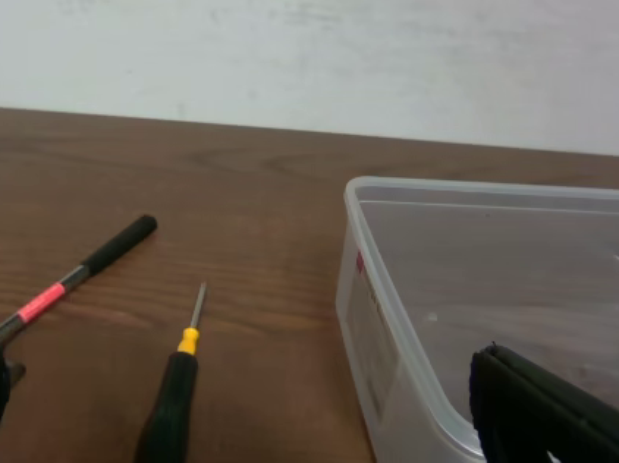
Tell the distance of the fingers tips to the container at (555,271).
355 mm
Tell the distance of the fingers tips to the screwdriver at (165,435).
178 mm
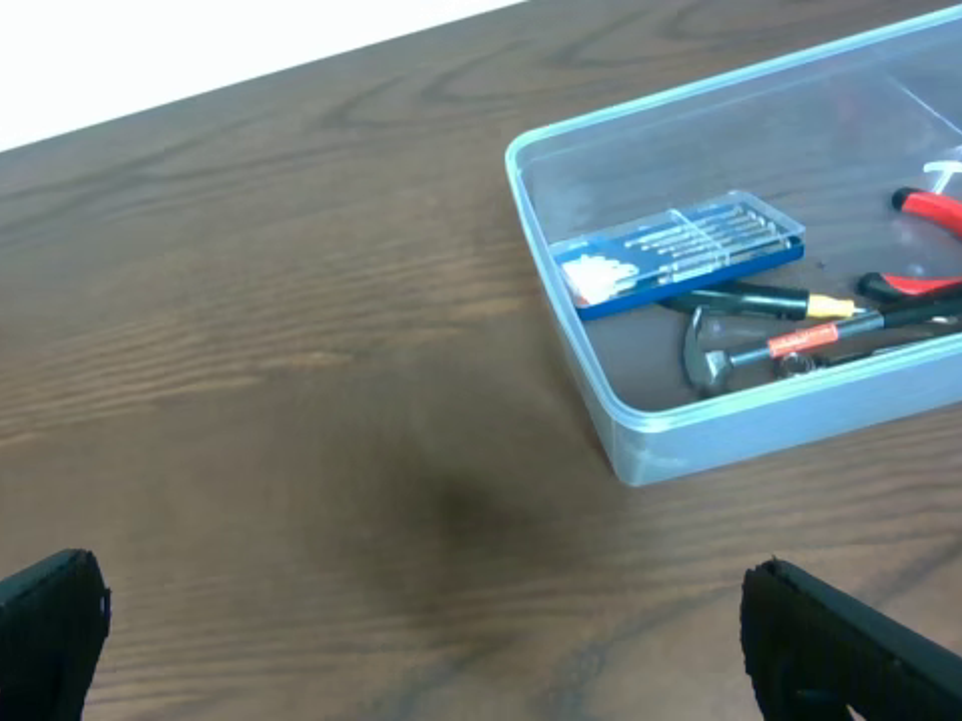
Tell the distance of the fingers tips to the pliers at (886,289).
371 mm
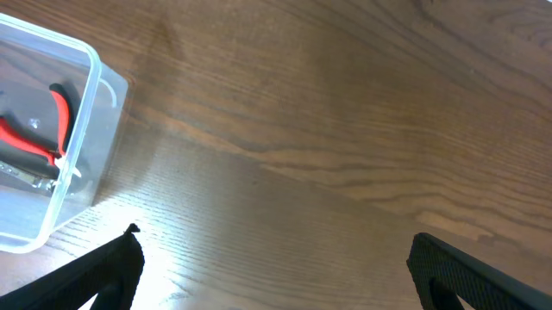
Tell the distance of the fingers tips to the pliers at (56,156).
328 mm
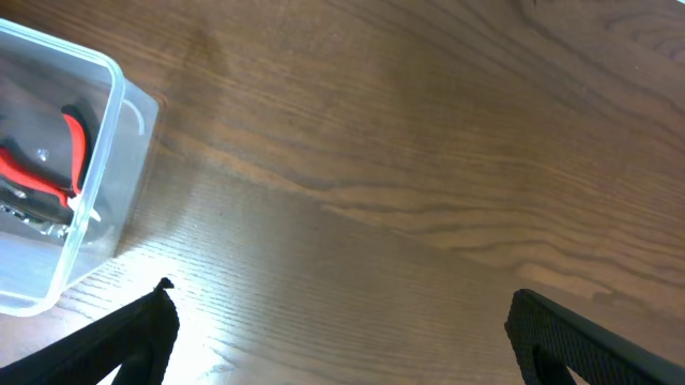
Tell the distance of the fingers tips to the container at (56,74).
368 mm
